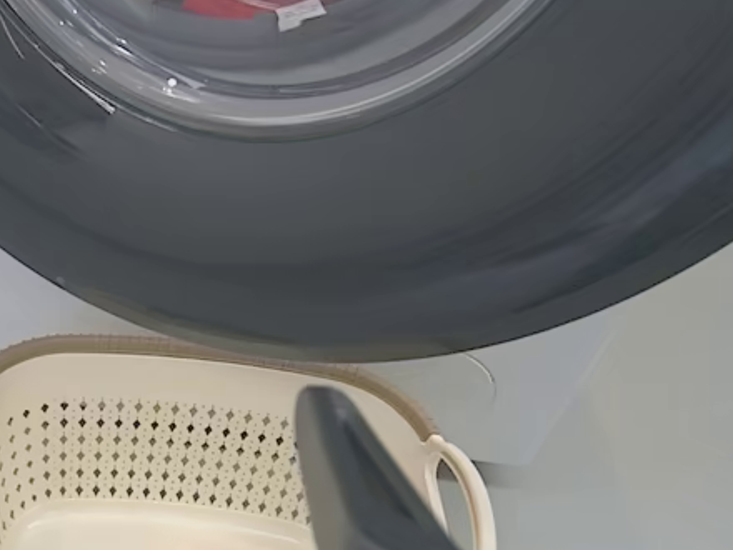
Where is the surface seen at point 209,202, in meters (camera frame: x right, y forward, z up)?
(-0.085, 0.442, 0.040)

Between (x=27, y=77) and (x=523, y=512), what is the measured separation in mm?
499

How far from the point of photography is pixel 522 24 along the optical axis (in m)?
0.42

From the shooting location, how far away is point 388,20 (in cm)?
44.7

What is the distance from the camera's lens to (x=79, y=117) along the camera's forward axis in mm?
412

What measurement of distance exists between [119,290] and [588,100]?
0.24 meters

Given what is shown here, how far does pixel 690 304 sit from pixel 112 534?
69.1 cm

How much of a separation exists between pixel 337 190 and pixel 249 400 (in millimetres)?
169

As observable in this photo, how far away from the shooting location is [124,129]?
419 millimetres

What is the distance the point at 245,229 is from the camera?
17.63 inches

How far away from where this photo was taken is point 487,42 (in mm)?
424

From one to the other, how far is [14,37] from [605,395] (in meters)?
0.62

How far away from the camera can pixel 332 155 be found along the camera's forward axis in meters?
0.44

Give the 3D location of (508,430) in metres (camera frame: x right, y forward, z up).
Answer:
(0.101, 0.647, -0.117)

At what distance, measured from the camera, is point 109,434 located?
0.53 meters

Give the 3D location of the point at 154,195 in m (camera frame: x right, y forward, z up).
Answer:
(-0.115, 0.438, 0.044)

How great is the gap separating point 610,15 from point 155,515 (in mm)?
412

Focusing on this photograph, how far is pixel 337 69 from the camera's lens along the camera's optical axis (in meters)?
0.45
